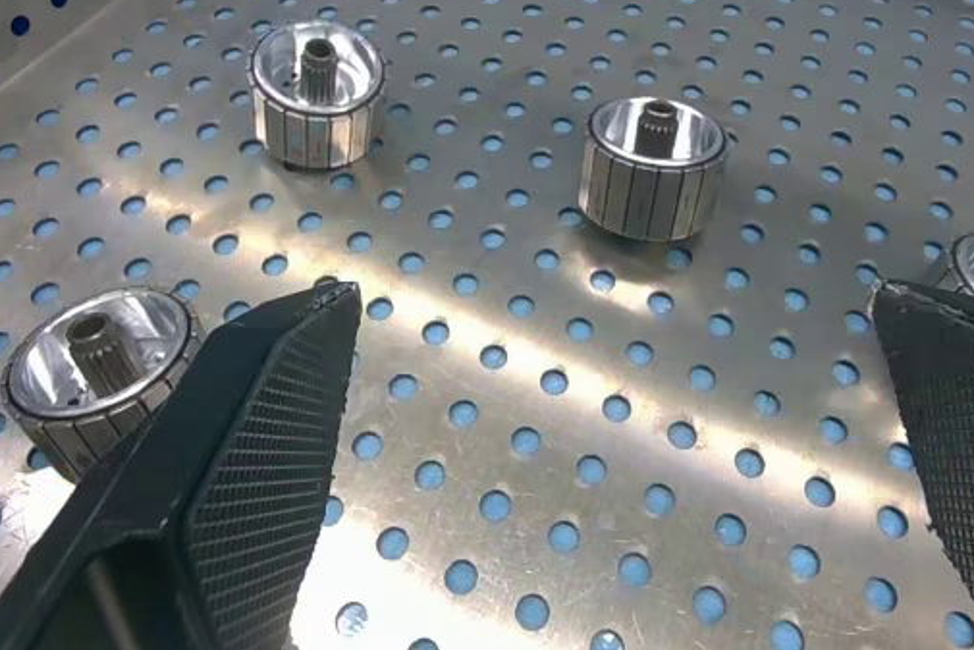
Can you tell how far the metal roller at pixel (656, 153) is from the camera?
I'd estimate 202 millimeters.
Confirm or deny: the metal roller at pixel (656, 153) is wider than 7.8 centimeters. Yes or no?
No
